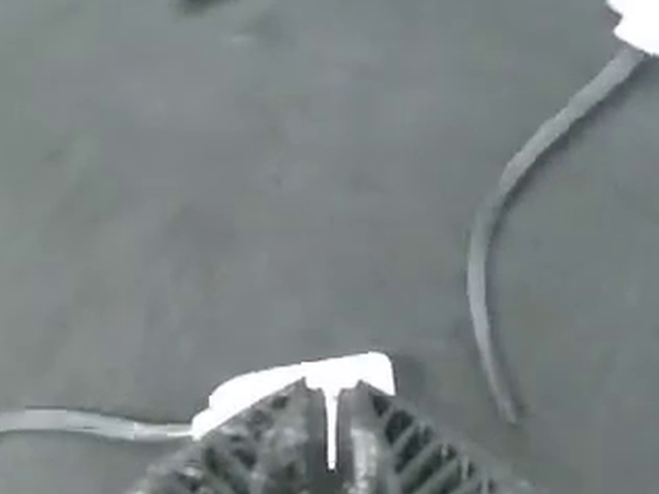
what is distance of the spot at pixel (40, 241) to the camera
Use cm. 29.9 centimetres
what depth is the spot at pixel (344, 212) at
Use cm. 29.5 centimetres
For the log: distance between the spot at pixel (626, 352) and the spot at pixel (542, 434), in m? 0.036 metres
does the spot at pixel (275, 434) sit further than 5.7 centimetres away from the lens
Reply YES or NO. YES
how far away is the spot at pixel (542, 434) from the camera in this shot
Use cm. 28.6 centimetres
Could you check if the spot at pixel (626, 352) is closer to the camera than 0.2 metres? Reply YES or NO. NO
